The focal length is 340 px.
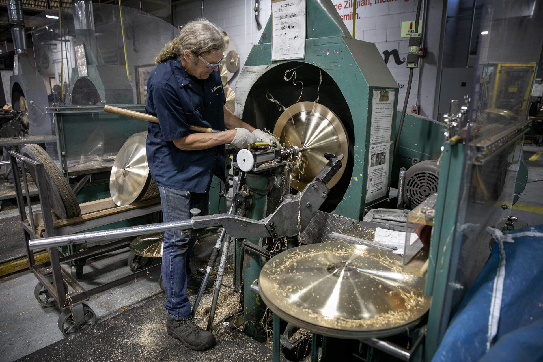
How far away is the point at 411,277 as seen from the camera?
1081mm

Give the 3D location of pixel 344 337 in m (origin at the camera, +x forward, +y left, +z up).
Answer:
(0.85, -0.18, -0.40)

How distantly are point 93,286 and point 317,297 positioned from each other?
2.22 meters

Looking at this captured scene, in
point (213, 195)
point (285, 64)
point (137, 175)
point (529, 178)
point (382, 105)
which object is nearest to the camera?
point (382, 105)

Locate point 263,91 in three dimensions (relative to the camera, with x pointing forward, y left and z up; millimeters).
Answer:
(2238, 54, 598)

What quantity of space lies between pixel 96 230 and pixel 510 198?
298 cm

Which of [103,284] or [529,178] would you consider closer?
[103,284]

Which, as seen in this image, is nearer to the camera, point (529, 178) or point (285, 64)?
point (285, 64)

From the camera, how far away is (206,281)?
5.85 ft

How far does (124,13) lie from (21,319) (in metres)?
3.71

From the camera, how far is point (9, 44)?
9.82m

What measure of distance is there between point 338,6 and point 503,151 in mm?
3964

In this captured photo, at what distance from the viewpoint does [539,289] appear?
927 mm

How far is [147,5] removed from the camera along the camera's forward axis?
17.4 feet

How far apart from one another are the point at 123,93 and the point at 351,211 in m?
3.36

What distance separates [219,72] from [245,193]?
764 millimetres

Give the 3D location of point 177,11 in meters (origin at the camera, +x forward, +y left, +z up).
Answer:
(6.83, 1.91, 3.44)

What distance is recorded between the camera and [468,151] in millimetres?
771

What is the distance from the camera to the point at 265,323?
1803 mm

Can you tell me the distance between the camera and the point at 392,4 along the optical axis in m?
3.97

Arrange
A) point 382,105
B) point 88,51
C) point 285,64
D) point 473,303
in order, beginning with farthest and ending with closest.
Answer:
point 88,51, point 285,64, point 382,105, point 473,303

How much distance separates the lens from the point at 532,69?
1809 millimetres

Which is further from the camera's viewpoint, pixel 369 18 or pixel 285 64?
pixel 369 18
